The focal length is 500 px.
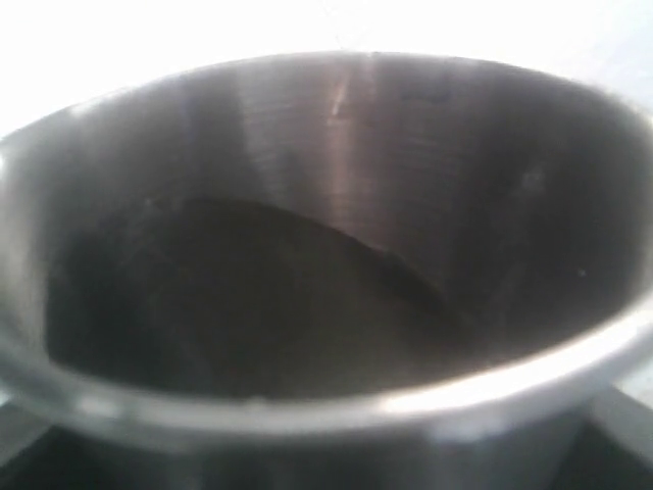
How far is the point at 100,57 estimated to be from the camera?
21.48 inches

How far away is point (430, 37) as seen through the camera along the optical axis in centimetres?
89.0

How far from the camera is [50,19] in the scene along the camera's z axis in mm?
534

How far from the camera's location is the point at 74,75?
49.2cm

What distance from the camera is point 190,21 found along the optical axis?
771mm

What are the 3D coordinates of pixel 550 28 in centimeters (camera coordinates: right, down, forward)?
(30.4, -26.2, 68.6)

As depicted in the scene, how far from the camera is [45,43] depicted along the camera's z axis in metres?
0.498

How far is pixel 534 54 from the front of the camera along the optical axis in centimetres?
69.4

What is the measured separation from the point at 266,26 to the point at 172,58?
39.7 cm

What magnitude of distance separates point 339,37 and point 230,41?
17.96 inches

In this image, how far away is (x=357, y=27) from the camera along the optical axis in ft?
3.745

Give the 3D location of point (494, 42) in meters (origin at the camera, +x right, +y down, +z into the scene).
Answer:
(0.253, -0.270, 0.759)

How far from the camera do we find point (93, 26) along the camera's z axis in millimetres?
584

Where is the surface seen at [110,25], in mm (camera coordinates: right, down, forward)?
(-258, -237, 610)
